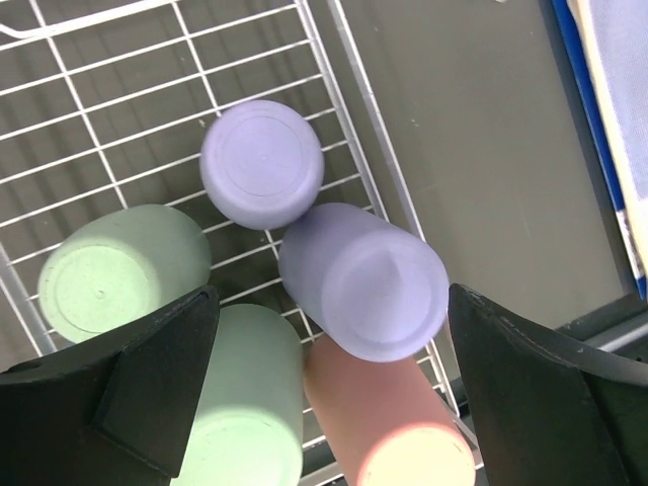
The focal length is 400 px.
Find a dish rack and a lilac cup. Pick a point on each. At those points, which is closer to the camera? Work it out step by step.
Dish rack: pixel (115, 86), depth ≈ 30.6 cm
Lilac cup: pixel (366, 278), depth ≈ 17.0 cm
Depths: 17.0 < 30.6
Closer: lilac cup
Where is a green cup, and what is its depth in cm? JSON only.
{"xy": [136, 258], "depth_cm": 17.8}
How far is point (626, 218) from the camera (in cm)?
38.3
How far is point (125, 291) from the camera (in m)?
0.18
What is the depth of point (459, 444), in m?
0.19
